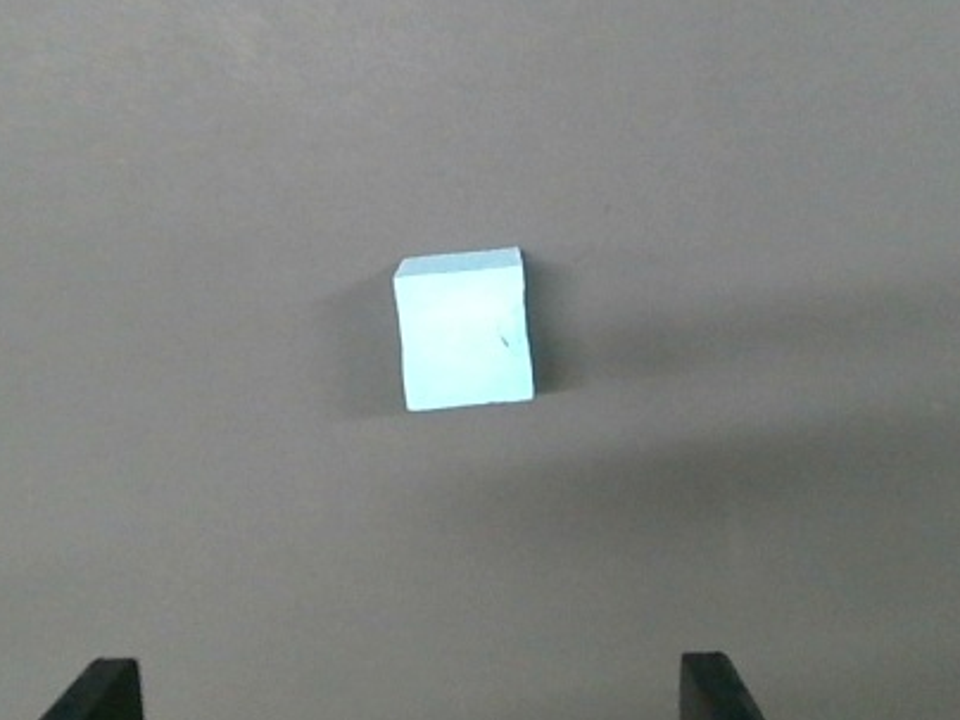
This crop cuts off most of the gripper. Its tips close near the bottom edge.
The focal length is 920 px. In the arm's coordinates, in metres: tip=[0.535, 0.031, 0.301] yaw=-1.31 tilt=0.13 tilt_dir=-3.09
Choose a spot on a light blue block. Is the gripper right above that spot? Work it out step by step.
Light blue block: at (462, 321)
Going straight down, the gripper lands at: (465, 382)
Offset right in the picture ≈ -0.001 m
Offset up in the picture ≈ 0.027 m
Picture right, in the arm's axes = (cos(yaw), sin(yaw)) = (cos(-1.31), sin(-1.31)) = (0.258, -0.966)
Picture up, in the arm's axes = (-sin(yaw), cos(yaw)) = (0.966, 0.258)
Move = offset right * picture right + offset up * picture up = -0.001 * (0.258, -0.966) + 0.027 * (0.966, 0.258) = (0.026, 0.008) m
Target = tip + move = (0.535, 0.031) + (0.026, 0.008) = (0.561, 0.039) m
Length of the move = sqrt(0.026^2 + 0.008^2) = 0.027 m
Lined up (within 0.02 m)? 0.027 >= 0.02, so no
